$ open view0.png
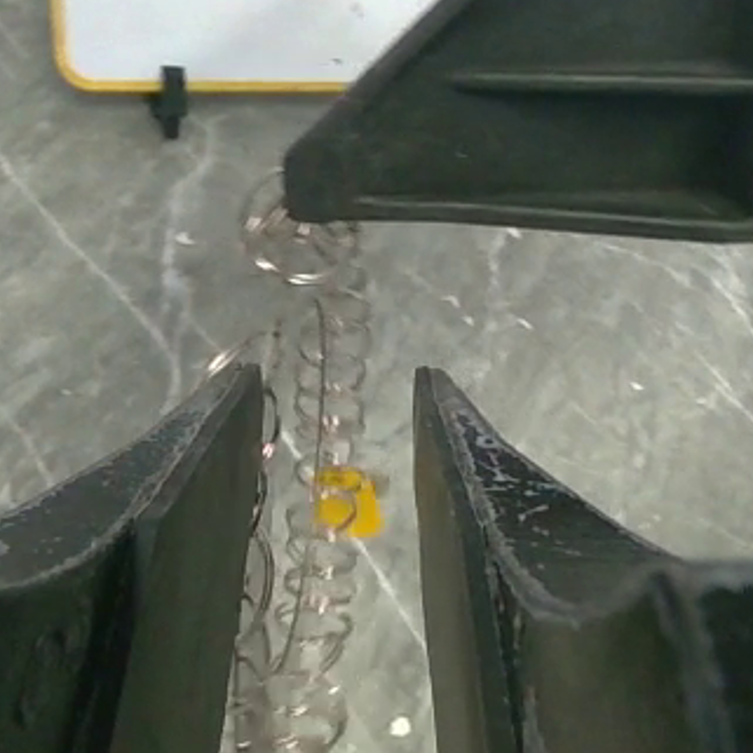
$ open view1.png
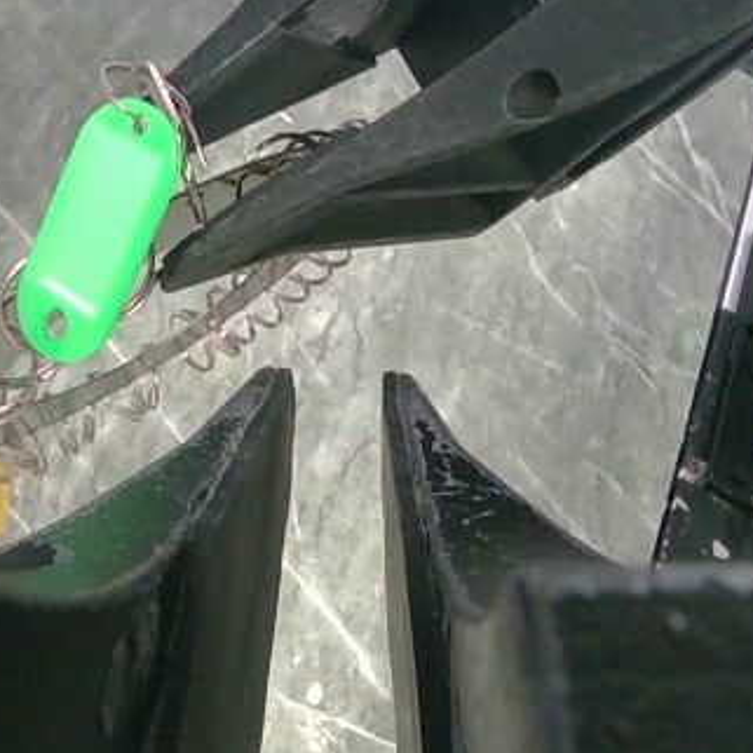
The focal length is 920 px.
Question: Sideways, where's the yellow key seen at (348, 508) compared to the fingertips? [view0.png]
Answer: left: 1.3 cm

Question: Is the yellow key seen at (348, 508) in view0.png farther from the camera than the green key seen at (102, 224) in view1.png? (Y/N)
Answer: Y

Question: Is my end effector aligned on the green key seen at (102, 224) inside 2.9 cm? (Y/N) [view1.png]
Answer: N

